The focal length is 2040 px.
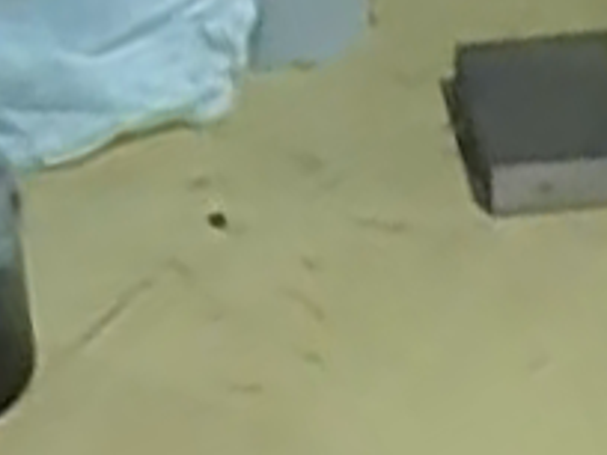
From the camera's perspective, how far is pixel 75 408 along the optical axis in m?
0.730

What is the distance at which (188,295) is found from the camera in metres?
0.781

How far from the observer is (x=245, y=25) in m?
0.905

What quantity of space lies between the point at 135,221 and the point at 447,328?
0.140 m

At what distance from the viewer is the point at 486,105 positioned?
874 millimetres

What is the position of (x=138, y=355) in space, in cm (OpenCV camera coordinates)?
(-6.2, 4.8, 76.6)

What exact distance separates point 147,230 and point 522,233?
151mm

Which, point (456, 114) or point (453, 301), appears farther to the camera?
point (456, 114)

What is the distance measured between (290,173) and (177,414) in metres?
0.172

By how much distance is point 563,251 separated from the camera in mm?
815

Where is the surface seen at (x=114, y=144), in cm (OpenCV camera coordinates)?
(-8.1, -3.6, 87.7)

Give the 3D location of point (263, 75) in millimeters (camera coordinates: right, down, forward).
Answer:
(-18, -67, 905)

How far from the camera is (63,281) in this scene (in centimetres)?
77.9

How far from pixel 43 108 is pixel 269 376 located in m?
0.198

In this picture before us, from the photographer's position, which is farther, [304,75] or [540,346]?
[304,75]

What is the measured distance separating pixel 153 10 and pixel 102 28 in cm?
2.5

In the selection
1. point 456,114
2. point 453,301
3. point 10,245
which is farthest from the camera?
point 456,114

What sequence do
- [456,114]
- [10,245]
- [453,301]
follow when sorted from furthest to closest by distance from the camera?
[456,114] > [453,301] > [10,245]

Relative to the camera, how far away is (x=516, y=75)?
2.917 ft

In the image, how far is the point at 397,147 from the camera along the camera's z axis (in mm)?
858

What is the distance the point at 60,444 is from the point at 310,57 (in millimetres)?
280

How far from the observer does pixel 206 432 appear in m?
0.703

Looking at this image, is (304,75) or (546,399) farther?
(304,75)
